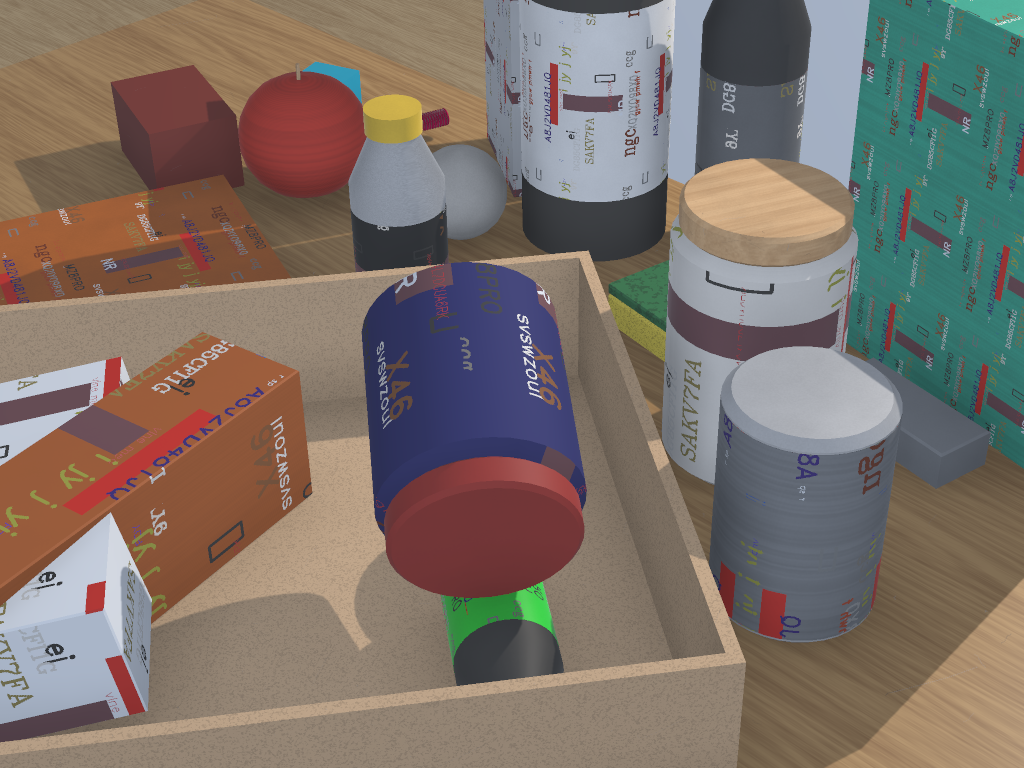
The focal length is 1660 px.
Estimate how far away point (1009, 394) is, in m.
0.803
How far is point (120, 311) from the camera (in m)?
0.816
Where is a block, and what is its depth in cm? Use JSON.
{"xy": [177, 128], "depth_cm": 102.5}
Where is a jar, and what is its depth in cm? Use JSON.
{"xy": [749, 285], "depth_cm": 72.9}
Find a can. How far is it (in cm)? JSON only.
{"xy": [802, 491], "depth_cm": 66.4}
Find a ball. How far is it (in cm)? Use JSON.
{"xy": [471, 190], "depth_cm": 96.8}
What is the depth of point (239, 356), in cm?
76.8
